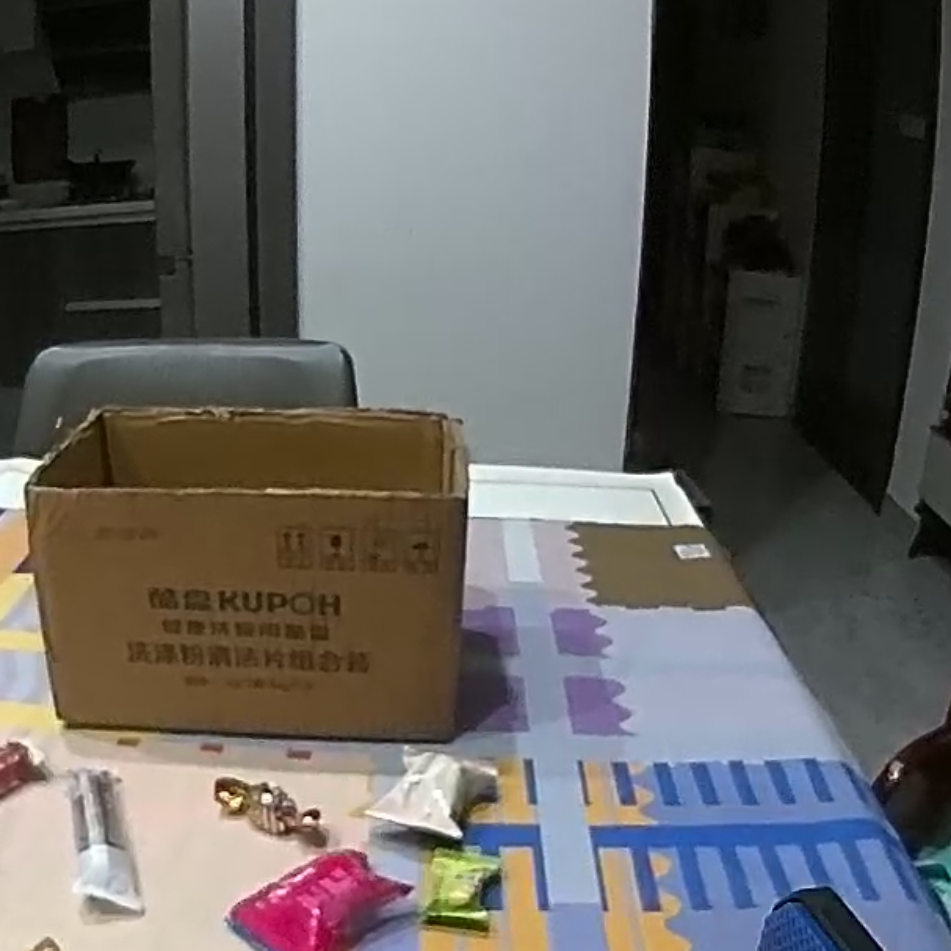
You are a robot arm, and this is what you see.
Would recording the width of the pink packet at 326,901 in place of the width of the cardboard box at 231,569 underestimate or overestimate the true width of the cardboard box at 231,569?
underestimate

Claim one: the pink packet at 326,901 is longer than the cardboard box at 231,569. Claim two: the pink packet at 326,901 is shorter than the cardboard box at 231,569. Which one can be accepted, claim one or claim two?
claim two

